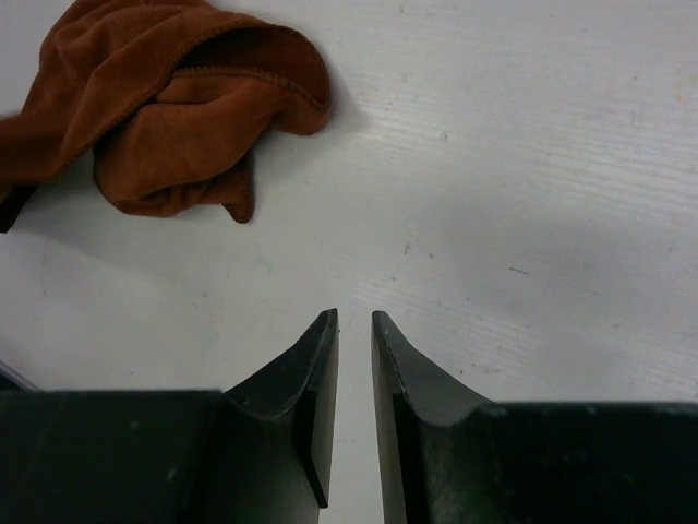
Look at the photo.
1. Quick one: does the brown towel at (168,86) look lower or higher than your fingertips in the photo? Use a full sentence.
The brown towel at (168,86) is higher in the photo.
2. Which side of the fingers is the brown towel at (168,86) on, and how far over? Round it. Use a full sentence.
To line the gripper up with the brown towel at (168,86), it needs to move 0.12 metres left.
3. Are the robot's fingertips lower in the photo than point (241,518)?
No.
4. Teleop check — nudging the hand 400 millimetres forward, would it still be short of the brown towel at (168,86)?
No.
